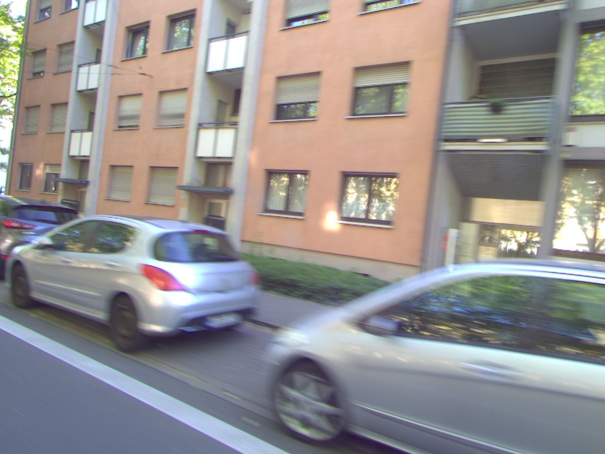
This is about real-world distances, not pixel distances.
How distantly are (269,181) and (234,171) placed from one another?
121cm

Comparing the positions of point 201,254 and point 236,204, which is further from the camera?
point 236,204

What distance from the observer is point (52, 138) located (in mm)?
22185

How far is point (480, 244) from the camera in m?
10.8

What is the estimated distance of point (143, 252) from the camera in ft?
16.6

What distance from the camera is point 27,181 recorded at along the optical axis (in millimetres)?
24477

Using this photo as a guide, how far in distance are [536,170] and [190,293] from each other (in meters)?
7.84

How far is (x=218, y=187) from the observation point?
50.5 feet

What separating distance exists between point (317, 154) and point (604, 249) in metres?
7.67

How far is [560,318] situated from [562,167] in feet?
23.0

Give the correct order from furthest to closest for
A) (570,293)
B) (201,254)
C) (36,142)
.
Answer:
(36,142), (201,254), (570,293)

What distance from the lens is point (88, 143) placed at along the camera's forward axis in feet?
64.6

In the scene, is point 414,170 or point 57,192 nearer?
point 414,170

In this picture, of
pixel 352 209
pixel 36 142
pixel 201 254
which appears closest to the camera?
pixel 201 254

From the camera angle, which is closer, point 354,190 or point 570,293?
point 570,293

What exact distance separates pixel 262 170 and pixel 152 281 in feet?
30.2

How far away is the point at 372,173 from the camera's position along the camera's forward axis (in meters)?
11.4

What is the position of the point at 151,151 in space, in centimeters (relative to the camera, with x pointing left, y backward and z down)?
(585, -1726, -281)

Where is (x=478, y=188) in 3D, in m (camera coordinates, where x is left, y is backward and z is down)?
(-4.50, -10.44, -0.95)

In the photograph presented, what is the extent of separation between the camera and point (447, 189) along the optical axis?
1012cm

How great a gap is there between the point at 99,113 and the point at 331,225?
12.9 meters

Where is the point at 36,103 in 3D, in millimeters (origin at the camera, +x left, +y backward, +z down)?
(13655, -23451, -6132)

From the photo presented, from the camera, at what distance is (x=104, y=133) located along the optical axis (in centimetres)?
1939
